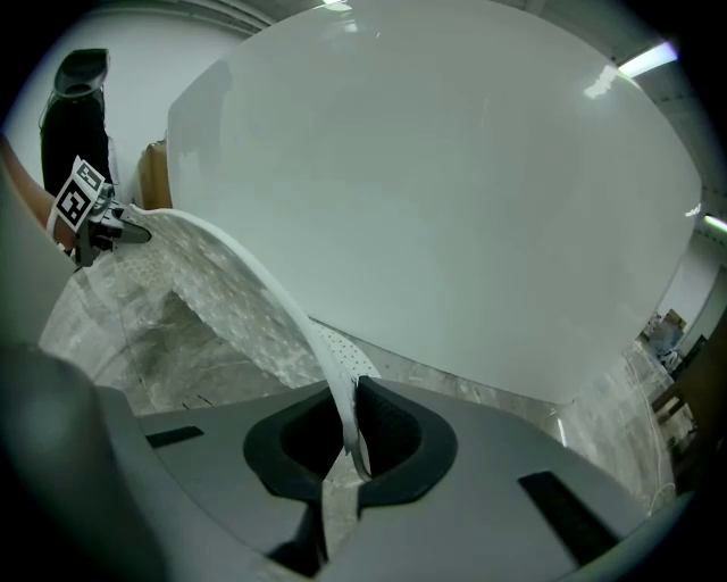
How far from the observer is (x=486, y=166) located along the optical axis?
0.426 ft

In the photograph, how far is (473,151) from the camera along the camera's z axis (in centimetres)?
12.8

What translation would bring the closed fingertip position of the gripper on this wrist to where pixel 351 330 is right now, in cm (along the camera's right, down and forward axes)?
(-1.2, 1.9, 21.3)

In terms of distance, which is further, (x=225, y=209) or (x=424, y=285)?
(x=225, y=209)

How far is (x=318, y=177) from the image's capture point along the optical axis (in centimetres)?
20.6

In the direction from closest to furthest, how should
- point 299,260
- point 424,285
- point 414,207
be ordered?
point 414,207 < point 424,285 < point 299,260

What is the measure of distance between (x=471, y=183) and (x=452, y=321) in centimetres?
17.9

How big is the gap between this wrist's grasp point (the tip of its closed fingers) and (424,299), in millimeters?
164

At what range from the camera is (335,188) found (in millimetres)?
205

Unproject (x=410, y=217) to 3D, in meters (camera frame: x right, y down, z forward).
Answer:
(0.058, -0.088, 0.189)

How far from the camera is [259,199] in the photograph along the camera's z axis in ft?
0.863

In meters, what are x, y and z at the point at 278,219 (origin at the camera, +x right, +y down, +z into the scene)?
(-0.142, -0.124, 0.267)

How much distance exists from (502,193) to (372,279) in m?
0.196

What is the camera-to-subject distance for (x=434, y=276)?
0.697 feet

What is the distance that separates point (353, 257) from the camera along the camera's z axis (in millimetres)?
246

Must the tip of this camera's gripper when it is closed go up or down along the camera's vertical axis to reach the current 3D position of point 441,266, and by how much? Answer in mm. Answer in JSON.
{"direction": "up", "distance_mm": 85}

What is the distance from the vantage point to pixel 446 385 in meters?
0.264

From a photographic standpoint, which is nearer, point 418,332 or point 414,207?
point 414,207

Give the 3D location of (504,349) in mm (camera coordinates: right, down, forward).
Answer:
(222, 89, 212)

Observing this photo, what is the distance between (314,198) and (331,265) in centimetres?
10.4

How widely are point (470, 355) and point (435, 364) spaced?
2.53 inches

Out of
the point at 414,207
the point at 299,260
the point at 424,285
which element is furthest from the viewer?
the point at 299,260

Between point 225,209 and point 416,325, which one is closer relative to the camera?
point 416,325

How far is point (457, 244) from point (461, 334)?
0.135 metres

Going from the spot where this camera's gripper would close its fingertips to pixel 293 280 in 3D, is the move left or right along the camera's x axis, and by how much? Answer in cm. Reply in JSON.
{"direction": "left", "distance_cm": 12.4}

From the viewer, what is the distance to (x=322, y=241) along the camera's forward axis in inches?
9.99

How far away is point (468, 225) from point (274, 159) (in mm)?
295
